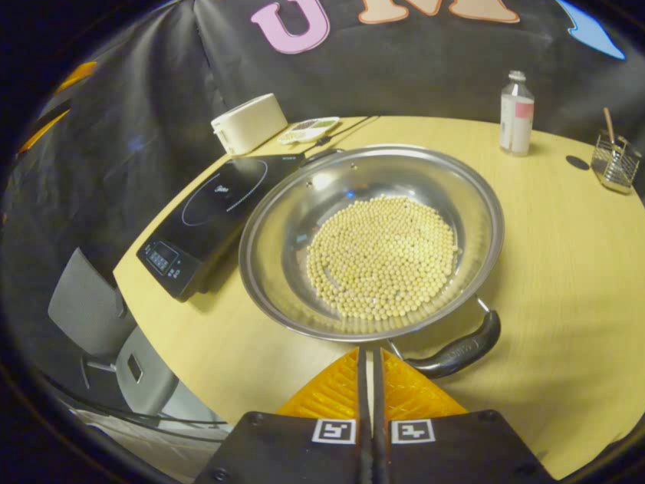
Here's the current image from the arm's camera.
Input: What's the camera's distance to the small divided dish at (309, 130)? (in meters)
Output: 0.606 meters
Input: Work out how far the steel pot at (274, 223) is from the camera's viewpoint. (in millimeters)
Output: 302 millimeters
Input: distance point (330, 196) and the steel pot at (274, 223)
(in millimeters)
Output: 90 millimeters
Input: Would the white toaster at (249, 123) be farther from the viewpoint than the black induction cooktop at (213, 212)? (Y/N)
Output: Y
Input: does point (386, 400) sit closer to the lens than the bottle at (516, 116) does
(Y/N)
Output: Y
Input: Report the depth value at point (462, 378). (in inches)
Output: 6.2 inches
